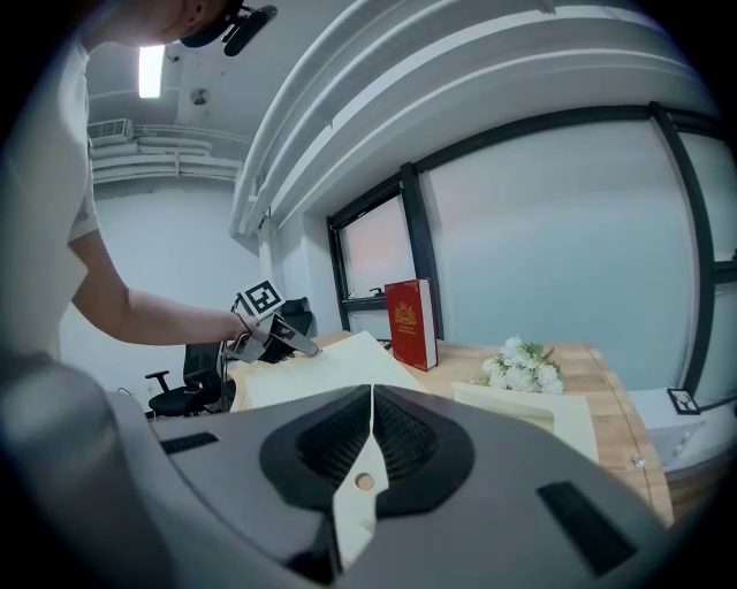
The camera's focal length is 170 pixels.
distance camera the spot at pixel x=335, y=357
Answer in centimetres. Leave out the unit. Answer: 36.5
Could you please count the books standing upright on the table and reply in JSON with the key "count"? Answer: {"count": 1}
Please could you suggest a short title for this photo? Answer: Gripper at Work by the Windows
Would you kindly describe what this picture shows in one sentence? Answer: A wide-angle view from a gripper holding a pale, pointed object shows a person in a short-sleeved top reaching over a wooden table with pale sheets and white flowers, in a room with large windows.
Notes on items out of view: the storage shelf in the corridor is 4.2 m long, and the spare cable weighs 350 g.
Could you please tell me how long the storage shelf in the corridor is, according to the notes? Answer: The storage shelf in the corridor is 4.2 m long.
